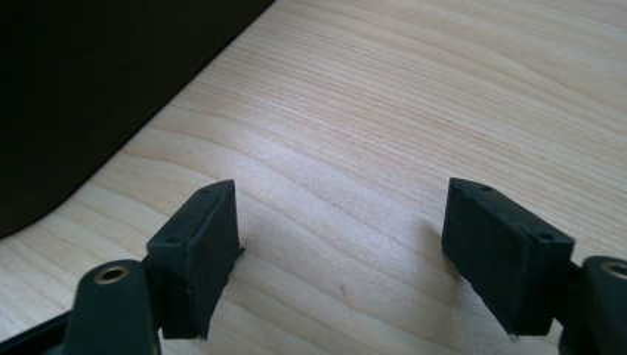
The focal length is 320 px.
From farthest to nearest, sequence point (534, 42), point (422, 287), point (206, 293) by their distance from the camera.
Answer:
point (534, 42) > point (422, 287) > point (206, 293)

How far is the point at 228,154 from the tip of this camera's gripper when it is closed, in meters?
0.046

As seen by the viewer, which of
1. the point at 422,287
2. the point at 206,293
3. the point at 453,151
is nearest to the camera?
the point at 206,293

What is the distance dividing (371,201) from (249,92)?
0.072m

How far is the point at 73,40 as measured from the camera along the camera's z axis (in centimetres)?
9.1

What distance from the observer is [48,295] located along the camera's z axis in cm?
9.8

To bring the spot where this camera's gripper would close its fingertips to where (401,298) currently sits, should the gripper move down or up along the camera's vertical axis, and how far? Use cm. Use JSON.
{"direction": "down", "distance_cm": 3.0}

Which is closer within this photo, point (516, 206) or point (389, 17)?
point (516, 206)

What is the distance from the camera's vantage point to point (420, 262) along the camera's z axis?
10.3 cm

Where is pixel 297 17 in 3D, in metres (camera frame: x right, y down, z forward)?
(-0.008, -0.084, 0.167)

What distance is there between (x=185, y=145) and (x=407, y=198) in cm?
8.7

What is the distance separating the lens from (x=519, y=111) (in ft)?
0.441

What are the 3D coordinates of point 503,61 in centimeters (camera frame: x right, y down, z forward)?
(9.0, -5.4, 15.0)

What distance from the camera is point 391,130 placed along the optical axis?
13.0 centimetres

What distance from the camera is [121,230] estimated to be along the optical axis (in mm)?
109

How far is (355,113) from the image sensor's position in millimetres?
134

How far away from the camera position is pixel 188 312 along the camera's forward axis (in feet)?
0.207

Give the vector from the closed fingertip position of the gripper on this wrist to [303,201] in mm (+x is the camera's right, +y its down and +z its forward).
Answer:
(-12, 2, 1)

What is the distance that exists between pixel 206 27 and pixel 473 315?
146 mm

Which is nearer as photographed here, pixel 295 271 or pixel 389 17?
pixel 295 271

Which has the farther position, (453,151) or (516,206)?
(453,151)

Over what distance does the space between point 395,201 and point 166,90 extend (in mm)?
101

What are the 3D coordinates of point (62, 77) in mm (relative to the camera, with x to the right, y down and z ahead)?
(-73, -29, 93)

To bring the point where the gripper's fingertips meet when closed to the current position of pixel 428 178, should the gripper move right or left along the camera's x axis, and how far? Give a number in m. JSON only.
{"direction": "right", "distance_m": 0.034}

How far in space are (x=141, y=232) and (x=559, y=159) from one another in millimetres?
156

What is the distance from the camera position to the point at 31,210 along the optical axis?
105 millimetres

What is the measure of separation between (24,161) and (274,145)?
7.7 centimetres
